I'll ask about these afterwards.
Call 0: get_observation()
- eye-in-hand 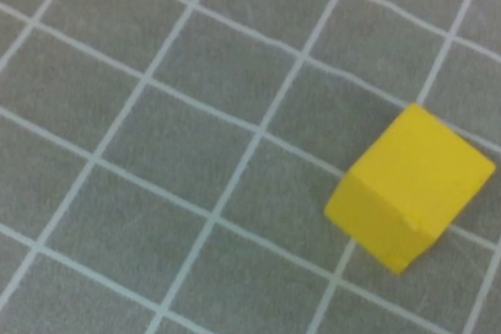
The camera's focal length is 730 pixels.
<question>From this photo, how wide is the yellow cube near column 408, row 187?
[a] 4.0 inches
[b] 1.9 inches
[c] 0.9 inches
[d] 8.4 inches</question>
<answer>[b] 1.9 inches</answer>
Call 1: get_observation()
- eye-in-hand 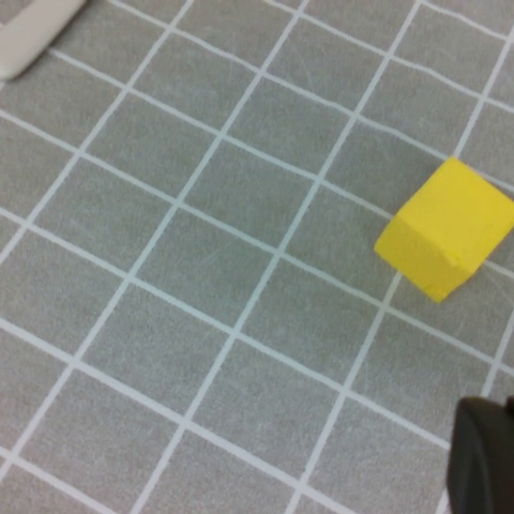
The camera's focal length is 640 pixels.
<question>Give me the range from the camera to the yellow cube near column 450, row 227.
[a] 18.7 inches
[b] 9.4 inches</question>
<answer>[b] 9.4 inches</answer>
